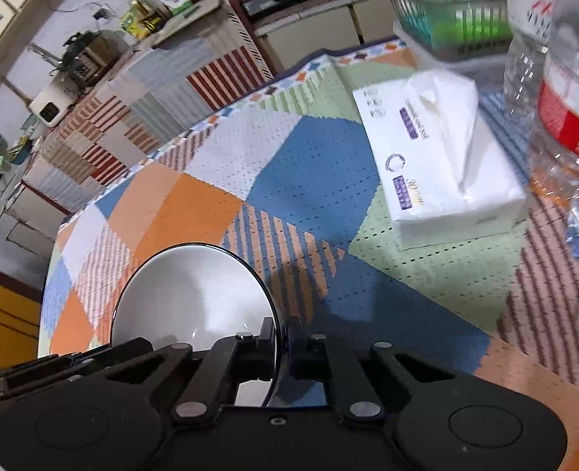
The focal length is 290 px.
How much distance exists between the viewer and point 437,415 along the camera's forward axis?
48 millimetres

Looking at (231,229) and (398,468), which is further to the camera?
(231,229)

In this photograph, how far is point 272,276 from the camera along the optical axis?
0.23 metres

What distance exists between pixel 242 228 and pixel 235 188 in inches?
1.93

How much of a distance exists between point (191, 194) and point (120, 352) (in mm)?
207

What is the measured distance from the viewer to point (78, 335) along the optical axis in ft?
0.99

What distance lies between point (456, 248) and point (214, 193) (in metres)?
0.23

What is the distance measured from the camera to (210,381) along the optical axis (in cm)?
6.4

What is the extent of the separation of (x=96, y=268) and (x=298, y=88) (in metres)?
0.35

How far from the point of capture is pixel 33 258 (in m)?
1.59

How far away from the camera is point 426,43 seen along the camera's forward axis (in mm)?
204

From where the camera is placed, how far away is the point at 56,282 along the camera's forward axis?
0.39 metres

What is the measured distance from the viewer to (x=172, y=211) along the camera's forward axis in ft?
1.04

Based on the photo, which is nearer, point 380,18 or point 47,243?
point 380,18

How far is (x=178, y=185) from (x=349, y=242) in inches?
8.70

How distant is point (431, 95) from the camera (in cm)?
16.1

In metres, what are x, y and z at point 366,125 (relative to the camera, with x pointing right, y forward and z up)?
(0.054, 0.194, 0.078)

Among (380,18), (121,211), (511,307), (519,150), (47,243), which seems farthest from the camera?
(47,243)

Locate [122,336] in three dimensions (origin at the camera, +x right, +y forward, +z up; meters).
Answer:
(-0.105, 0.158, -0.062)

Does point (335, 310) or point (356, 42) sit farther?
point (356, 42)

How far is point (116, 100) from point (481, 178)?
1.21 metres

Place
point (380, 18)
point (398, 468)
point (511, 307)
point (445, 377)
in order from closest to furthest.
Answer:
point (398, 468) < point (445, 377) < point (511, 307) < point (380, 18)

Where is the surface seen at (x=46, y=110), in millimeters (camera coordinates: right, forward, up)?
(-1128, 965, 627)
